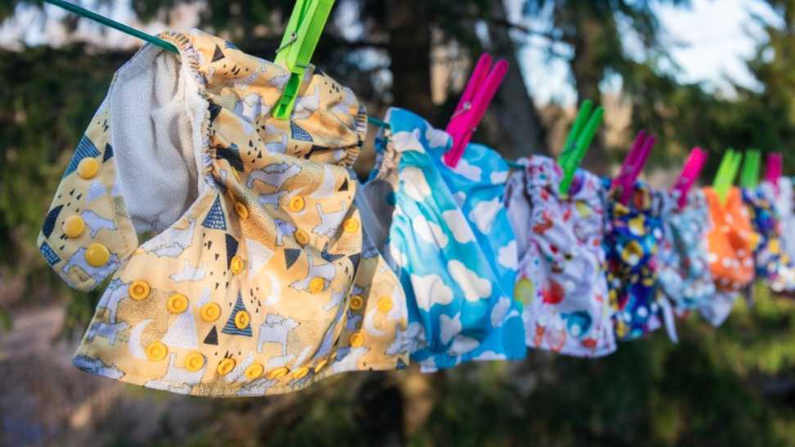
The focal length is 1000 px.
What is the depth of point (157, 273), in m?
0.472
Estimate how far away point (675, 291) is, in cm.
81.1
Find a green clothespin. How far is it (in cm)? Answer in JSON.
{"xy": [578, 142], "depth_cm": 73.6}
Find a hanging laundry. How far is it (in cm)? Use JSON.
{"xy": [222, 231], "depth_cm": 49.3}
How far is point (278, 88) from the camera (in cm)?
52.5
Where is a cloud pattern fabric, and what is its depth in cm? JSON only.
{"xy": [442, 250], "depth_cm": 60.1}
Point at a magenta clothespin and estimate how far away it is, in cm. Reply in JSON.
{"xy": [473, 105], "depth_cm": 64.7}
